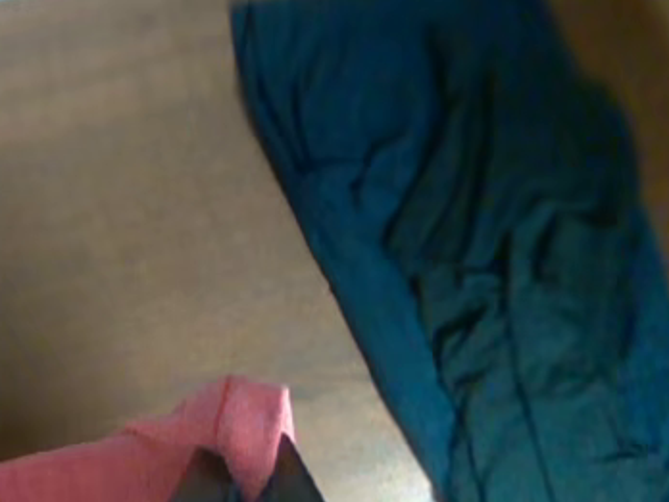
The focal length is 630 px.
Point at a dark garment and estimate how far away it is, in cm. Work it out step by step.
Location: (446, 141)
Endpoints: (352, 330), (637, 198)
Span in pixels = √((637 − 352)² + (330 − 198)²) = 314 px
Physical span ≈ 26.9 cm
Distance from the camera = focal length × physical span ÷ span in pixels = 630 × 26.9 ÷ 314 = 54.0 cm
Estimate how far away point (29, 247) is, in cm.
51.2
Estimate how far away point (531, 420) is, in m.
0.463
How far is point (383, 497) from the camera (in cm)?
47.3
